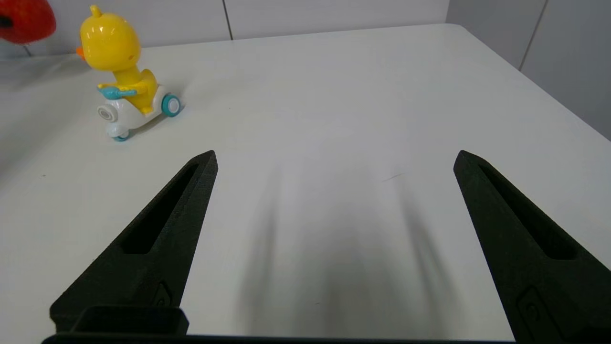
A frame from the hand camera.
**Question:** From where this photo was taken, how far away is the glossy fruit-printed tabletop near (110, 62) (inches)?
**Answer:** Can't see any glossy fruit-printed tabletop.

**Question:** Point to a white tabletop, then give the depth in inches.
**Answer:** (334, 96), 14.4 in

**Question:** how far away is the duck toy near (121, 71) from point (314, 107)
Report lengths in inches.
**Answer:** 7.8 in.

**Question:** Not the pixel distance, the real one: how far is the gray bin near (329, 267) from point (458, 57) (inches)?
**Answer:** Gray bin not visible.

